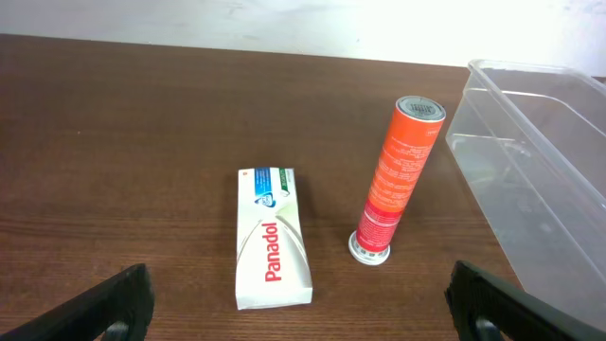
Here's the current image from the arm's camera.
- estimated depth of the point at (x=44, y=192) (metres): 0.278
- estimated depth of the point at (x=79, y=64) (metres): 0.467
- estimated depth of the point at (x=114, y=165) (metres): 0.312
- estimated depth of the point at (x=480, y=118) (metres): 0.319
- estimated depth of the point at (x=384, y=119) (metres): 0.420
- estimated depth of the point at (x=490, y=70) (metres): 0.335
